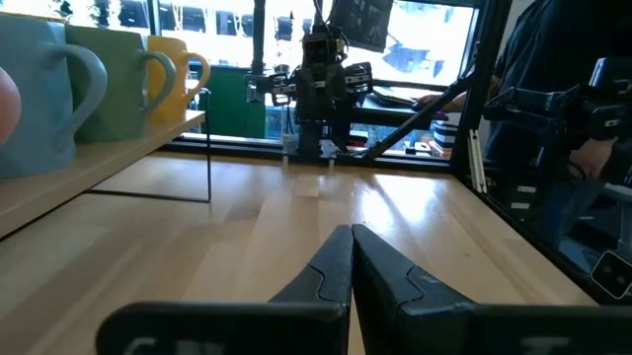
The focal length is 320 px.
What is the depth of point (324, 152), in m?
0.768
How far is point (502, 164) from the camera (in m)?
0.816
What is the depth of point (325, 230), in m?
0.478
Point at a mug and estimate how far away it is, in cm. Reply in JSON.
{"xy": [38, 149], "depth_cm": 21.2}
